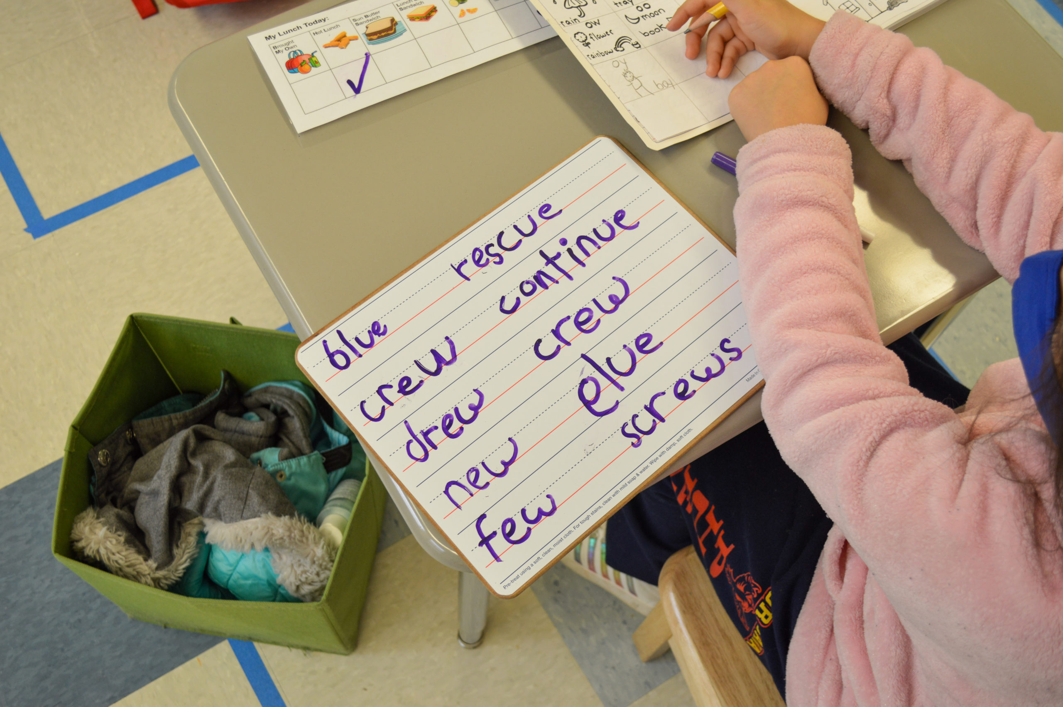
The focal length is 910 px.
(1) I'd like to know the width of the green fabric storage bin at pixel (170, 374). In meters, please. Return JSON.
Solution: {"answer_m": 0.292}
(2) Depth estimate for the green fabric storage bin at pixel (170, 374), please. In meters, please. Return JSON.
Solution: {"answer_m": 0.952}
